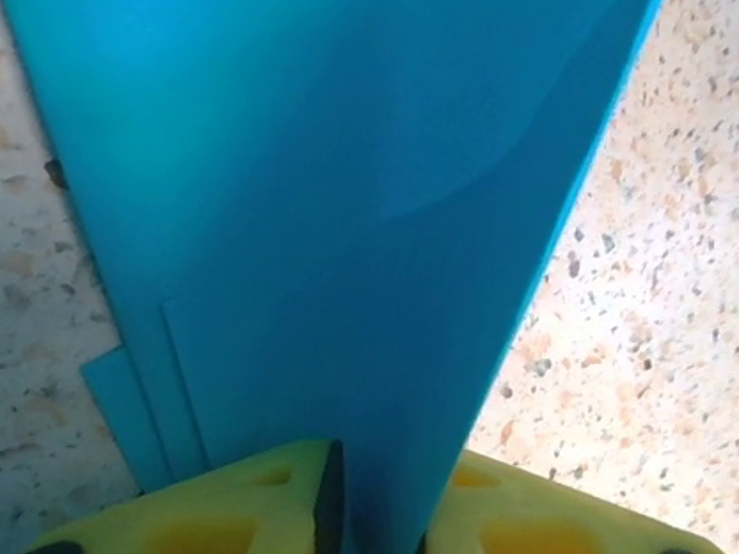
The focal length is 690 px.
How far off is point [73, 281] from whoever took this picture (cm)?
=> 8.2
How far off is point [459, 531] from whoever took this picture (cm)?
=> 6.7
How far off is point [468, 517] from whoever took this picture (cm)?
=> 7.0
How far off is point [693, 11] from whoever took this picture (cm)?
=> 13.8
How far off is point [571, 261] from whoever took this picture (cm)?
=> 12.3
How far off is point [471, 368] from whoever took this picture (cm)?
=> 7.4
